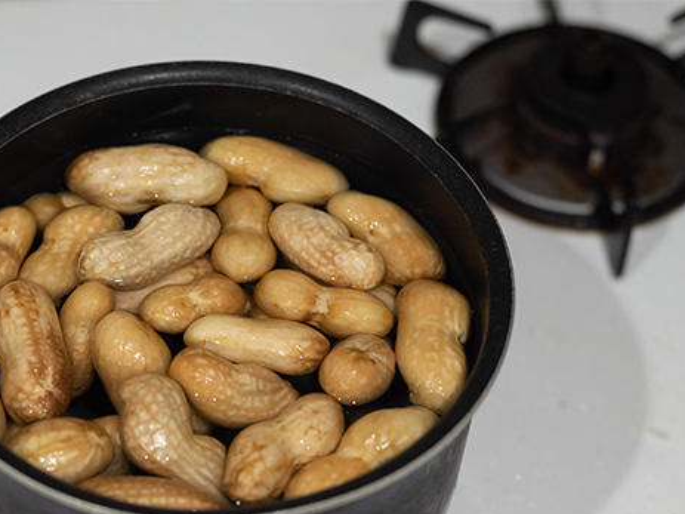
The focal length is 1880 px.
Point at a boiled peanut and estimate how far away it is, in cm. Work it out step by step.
Location: (145, 177)
Opposite edges: (67, 175), (225, 179)
Size in pixels = √((225 - 67)² + (179 - 175)²) = 158 px
Actual size ≈ 4.6 cm
Distance = focal length · actual size / size in pixels = 1880 · 4.6 / 158 = 54.7 cm
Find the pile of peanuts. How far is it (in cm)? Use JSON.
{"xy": [215, 319], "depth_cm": 52.3}
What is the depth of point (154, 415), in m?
0.49
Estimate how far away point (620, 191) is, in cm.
66.2
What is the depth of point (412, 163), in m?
0.54
